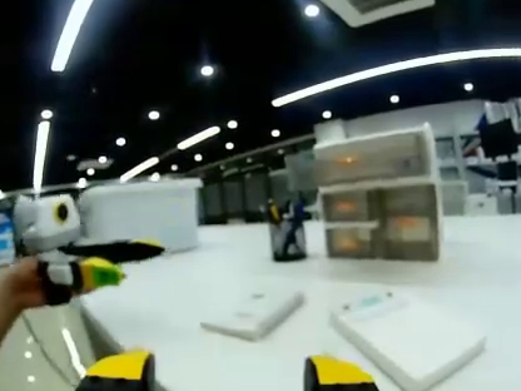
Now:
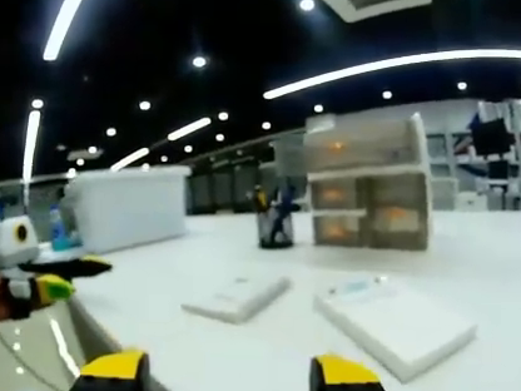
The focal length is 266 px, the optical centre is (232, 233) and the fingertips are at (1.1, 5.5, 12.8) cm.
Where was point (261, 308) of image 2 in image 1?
[278, 325]
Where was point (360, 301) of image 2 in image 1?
[373, 316]
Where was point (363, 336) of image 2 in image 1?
[378, 354]
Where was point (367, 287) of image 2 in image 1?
[381, 301]
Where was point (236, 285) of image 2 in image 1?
[251, 300]
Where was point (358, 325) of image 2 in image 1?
[373, 343]
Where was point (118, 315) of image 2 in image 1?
[136, 331]
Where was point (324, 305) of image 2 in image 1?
[340, 322]
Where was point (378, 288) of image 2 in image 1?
[391, 302]
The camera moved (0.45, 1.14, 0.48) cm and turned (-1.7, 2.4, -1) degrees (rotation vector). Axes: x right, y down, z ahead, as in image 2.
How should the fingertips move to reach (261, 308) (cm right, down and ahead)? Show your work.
In image 1: (278, 325)
Lens distortion: small
Corrected for the turn = (278, 325) rotated by (1.7, -2.4, 1) degrees = (265, 316)
Shift in y = 316 − 308 = 8 px, too small to triangulate
Estimated depth ≈ 27.2 cm
Right of the camera ≈ 3.1 cm
Down from the camera ≈ 8.0 cm
From the fingertips = (right, down, depth) − fingertips = (3.1, 8.0, 27.2) − (1.1, 5.5, 12.8) = (2.0, 2.5, 14.4) cm
Between the fingers? no
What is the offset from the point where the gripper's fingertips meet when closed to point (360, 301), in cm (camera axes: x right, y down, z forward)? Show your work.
In image 1: (373, 316)
Lens distortion: too large to triangulate
Estimated depth ≈ 21.7 cm
Right of the camera ≈ 11.6 cm
Down from the camera ≈ 6.2 cm
From the fingertips = (right, down, depth) − fingertips = (11.6, 6.2, 21.7) − (1.1, 5.5, 12.8) = (10.5, 0.7, 8.9) cm
Between the fingers? no
